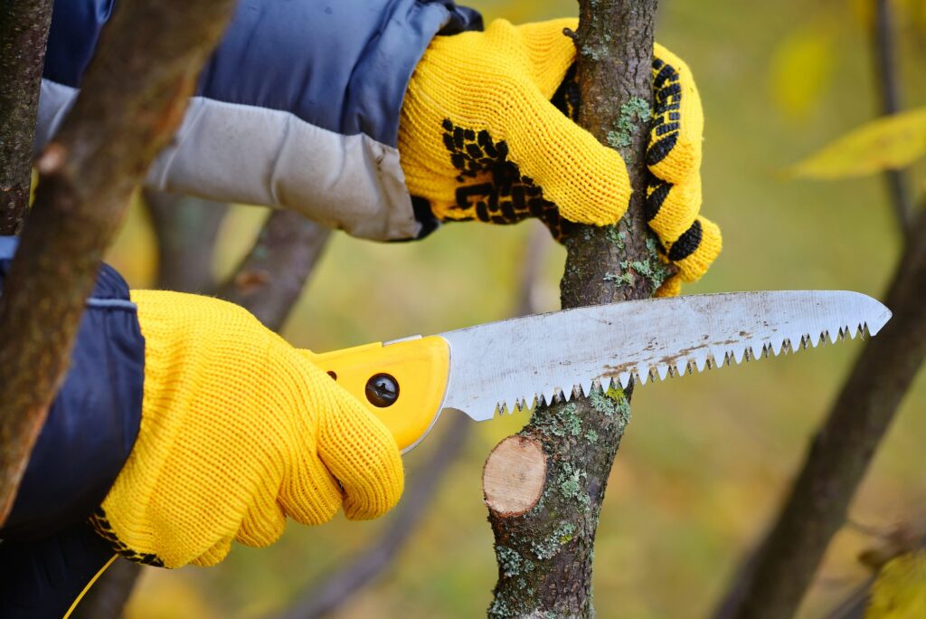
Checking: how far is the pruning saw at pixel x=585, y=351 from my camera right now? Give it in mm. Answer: approximately 551mm
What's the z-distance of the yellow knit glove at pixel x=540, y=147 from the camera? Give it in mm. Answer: approximately 559mm
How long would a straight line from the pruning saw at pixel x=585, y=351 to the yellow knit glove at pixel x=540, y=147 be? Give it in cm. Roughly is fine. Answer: approximately 8cm
